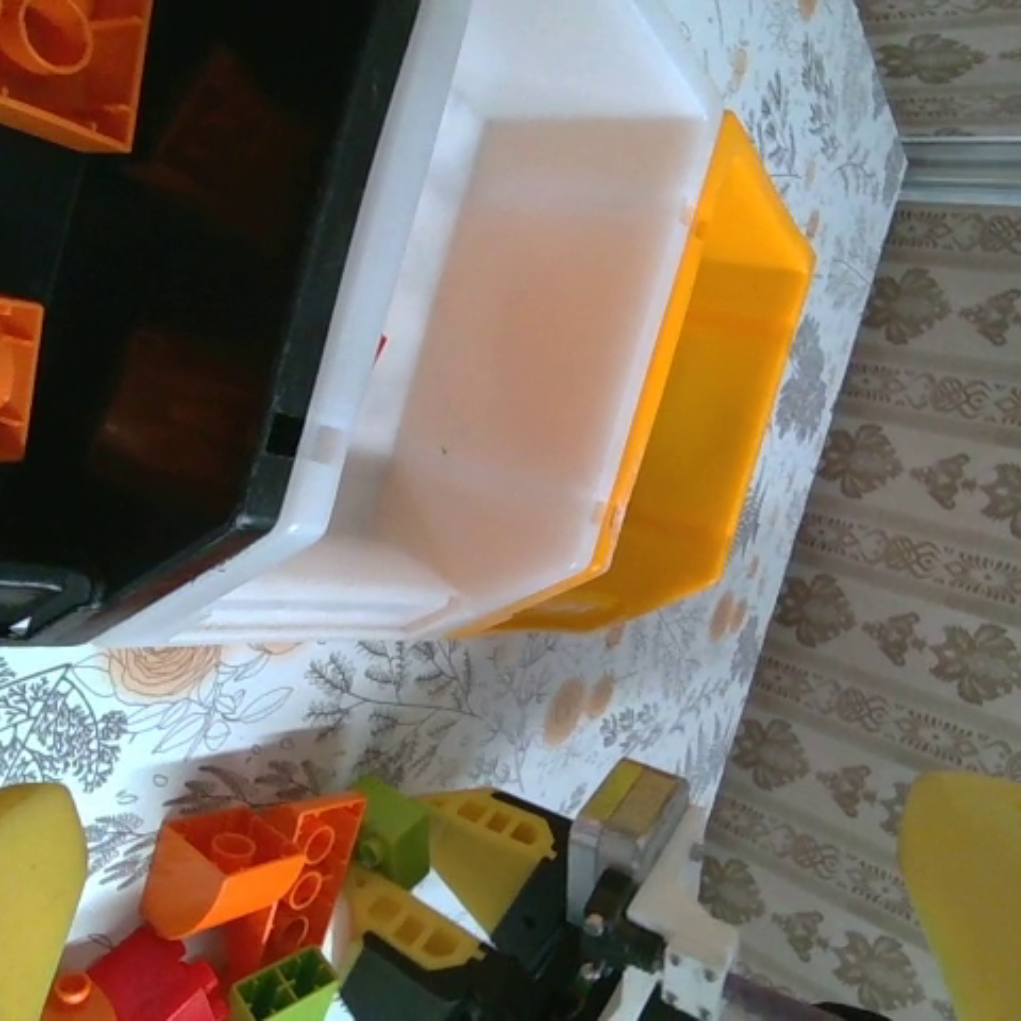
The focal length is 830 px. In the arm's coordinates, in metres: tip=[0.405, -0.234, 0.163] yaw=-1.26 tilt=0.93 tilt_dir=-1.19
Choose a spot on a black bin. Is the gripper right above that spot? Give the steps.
Black bin: at (192, 320)
Going straight down, the gripper lands at: (52, 581)
Offset right in the picture ≈ 0.030 m
Offset up in the picture ≈ 0.043 m
Picture right, in the arm's axes = (cos(yaw), sin(yaw)) = (cos(-1.26), sin(-1.26)) = (0.306, -0.952)
Picture up, in the arm's axes = (-sin(yaw), cos(yaw)) = (0.952, 0.306)
Move = offset right × picture right + offset up × picture up = 0.030 × (0.306, -0.952) + 0.043 × (0.952, 0.306) = (0.050, -0.015) m
Goal = tip + move = (0.405, -0.234) + (0.050, -0.015) = (0.455, -0.249) m
Length of the move = √(0.050² + (-0.015)²) = 0.052 m
Lined up (within 0.02 m)? 0.052 ≥ 0.02, so no
